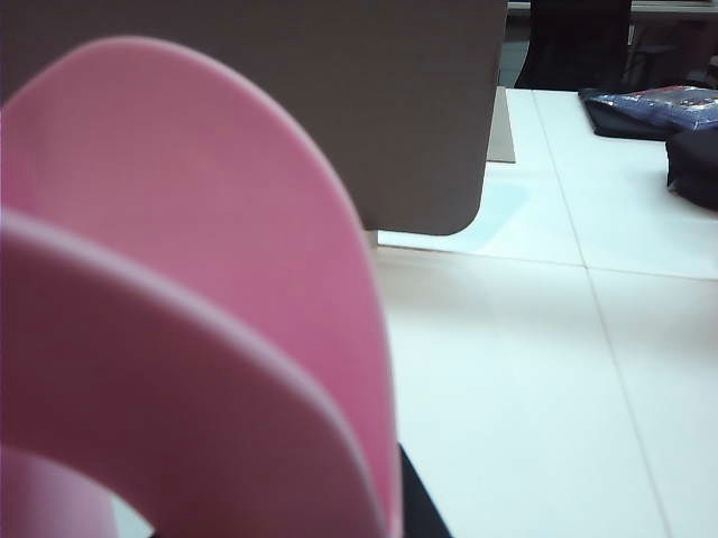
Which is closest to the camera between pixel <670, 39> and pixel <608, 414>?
Pixel <608, 414>
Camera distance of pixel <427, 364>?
13.7 inches
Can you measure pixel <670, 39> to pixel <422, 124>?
129.2 inches
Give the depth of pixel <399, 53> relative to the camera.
15.0 inches
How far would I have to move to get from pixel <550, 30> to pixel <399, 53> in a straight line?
93.6 inches
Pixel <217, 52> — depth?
15.8 inches
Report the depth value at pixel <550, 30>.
94.3 inches
